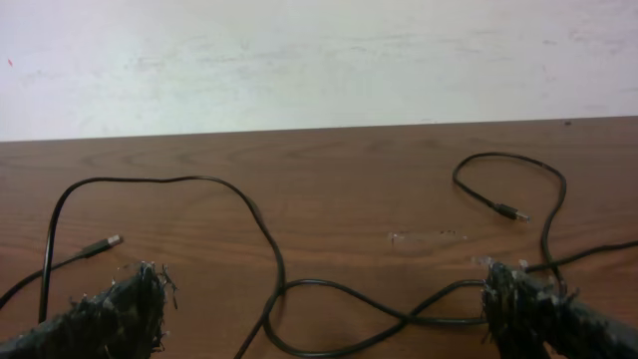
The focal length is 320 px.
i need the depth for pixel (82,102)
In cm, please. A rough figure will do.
64
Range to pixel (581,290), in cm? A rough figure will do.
27
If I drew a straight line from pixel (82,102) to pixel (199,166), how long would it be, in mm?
332
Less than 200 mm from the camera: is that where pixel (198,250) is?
no
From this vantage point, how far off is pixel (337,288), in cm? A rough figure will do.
30
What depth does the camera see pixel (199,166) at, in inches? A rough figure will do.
21
